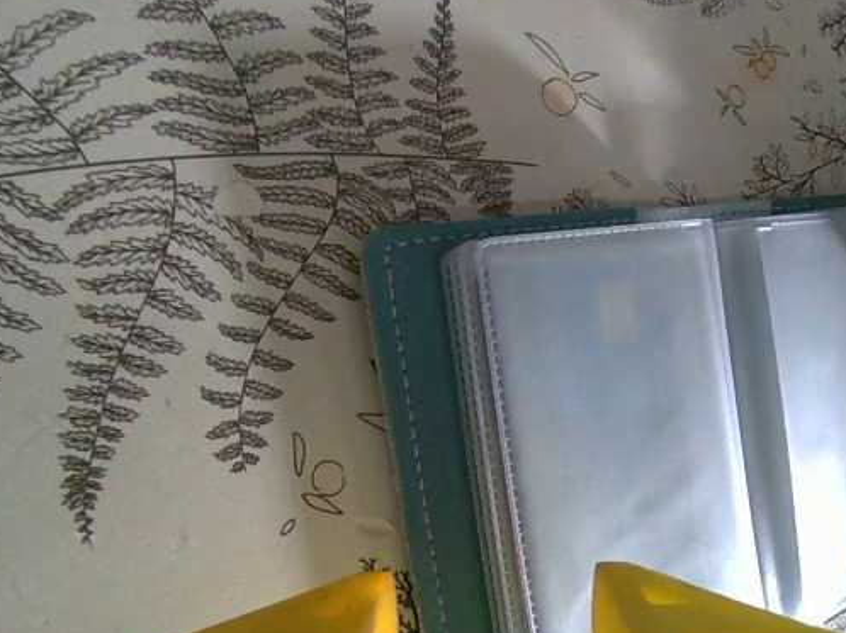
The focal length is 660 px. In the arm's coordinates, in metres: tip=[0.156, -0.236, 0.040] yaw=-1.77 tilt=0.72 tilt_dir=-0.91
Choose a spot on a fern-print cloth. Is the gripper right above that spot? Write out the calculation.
Fern-print cloth: pixel (177, 131)
Going straight down, the gripper lands at: (435, 569)
Offset right in the picture: about -0.041 m
Offset up in the picture: about 0.070 m
Picture right, in the arm's axes = (cos(yaw), sin(yaw)) = (cos(-1.77), sin(-1.77)) = (-0.198, -0.980)
Picture up, in the arm's axes = (-sin(yaw), cos(yaw)) = (0.980, -0.198)
Move = offset right * picture right + offset up * picture up = -0.041 * (-0.198, -0.980) + 0.070 * (0.980, -0.198) = (0.077, 0.026) m
Goal = tip + move = (0.156, -0.236) + (0.077, 0.026) = (0.233, -0.210) m
Length of the move = sqrt(0.077^2 + 0.026^2) = 0.081 m
Lined up (within 0.02 m)? 0.081 >= 0.02, so no
